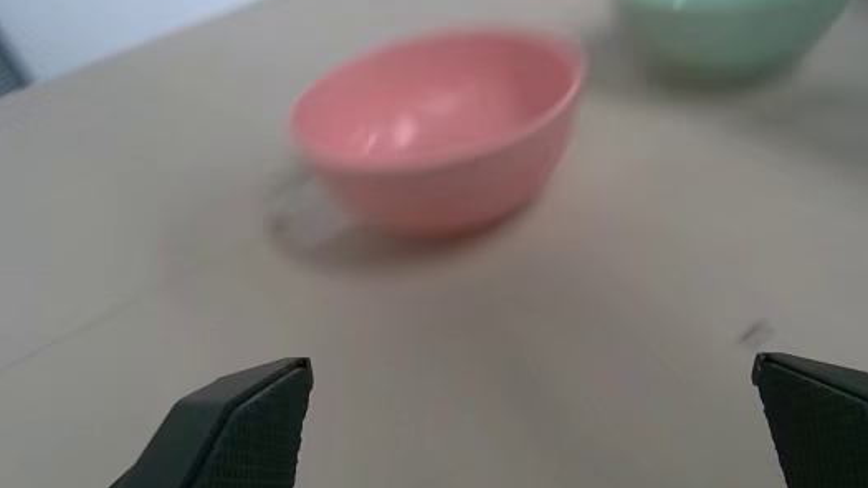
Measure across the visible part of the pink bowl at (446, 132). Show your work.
Actual span ≈ 12.2 cm
Endpoints: (293, 132), (569, 132)
Apparent span = 569 - 293 = 276 px
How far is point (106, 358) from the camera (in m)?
0.28
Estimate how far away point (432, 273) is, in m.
0.28
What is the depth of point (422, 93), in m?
0.35
